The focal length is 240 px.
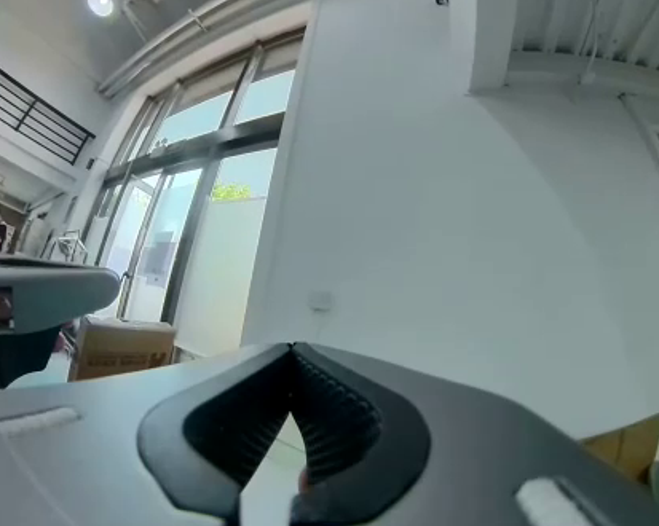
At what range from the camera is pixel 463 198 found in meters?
0.986

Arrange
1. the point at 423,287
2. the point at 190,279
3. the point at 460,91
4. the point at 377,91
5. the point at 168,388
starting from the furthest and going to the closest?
1. the point at 190,279
2. the point at 377,91
3. the point at 460,91
4. the point at 423,287
5. the point at 168,388

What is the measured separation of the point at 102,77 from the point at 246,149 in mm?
5054

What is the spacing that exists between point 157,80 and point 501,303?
17.453 feet

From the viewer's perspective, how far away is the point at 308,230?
1.171 metres

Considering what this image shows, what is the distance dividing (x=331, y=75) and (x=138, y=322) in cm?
193.7

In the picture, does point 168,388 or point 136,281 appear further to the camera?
point 136,281

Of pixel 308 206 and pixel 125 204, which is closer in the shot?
pixel 308 206

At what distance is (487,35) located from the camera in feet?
2.366

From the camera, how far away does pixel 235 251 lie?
167.2cm

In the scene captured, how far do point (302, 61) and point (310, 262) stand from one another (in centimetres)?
164.7

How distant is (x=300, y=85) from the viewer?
1.451 metres

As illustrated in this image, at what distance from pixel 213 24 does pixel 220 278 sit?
11.891 feet

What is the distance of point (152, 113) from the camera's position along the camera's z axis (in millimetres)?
2941

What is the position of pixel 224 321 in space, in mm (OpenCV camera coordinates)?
(-712, 420, 1563)

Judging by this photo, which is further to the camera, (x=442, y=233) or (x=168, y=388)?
(x=442, y=233)

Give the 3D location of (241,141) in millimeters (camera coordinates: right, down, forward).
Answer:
(-760, -1070, 1846)

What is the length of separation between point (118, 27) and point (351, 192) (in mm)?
5288

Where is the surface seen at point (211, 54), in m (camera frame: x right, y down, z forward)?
(-1.692, -3.084, 2.496)

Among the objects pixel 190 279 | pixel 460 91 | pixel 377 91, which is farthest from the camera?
pixel 190 279

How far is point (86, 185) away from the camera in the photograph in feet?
8.183

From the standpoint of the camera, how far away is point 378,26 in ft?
4.565

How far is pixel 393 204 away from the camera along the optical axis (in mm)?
1075
